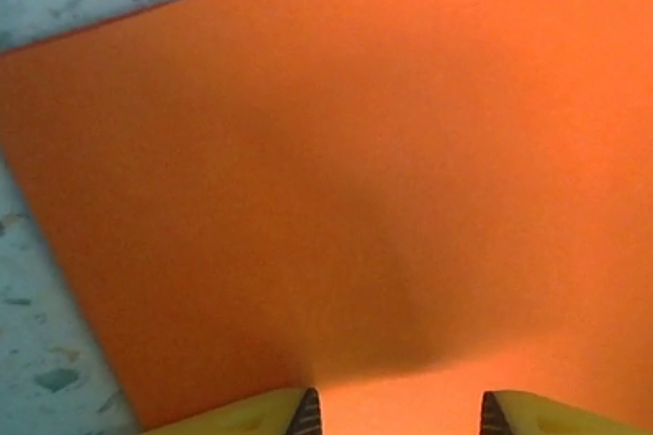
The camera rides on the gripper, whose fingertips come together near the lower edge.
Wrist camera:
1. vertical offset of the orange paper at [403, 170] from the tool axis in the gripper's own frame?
Up 3.3 cm.
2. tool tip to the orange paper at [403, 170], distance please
Roughly 3.7 cm.
